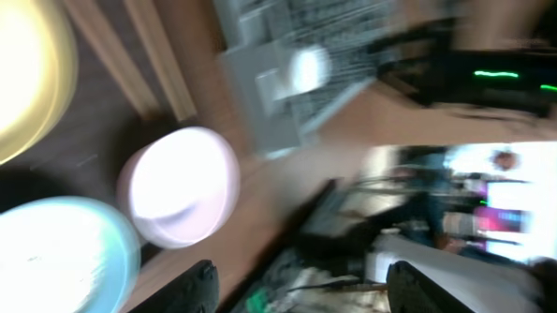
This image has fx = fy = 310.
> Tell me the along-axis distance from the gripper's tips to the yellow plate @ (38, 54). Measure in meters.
0.182 meters
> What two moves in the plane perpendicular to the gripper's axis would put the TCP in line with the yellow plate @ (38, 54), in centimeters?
20.8 centimeters left, then 4.9 centimeters up
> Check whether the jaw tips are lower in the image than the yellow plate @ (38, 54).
yes
